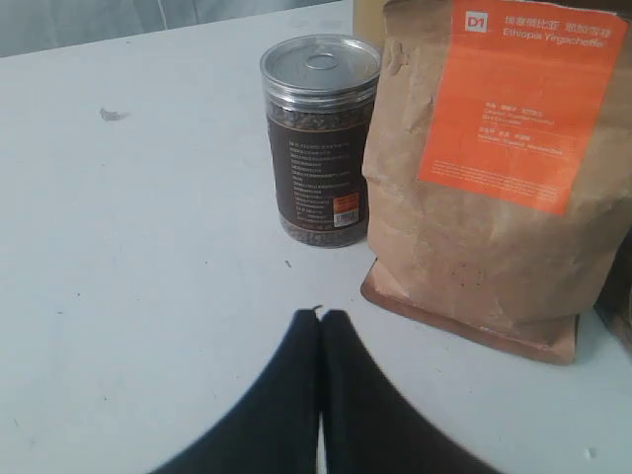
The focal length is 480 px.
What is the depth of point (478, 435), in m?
0.227
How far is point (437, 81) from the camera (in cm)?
21.8
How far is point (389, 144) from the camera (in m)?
0.234
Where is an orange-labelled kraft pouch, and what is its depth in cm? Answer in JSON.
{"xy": [499, 153], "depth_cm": 21.4}
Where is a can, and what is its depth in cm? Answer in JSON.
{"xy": [319, 76], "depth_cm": 27.3}
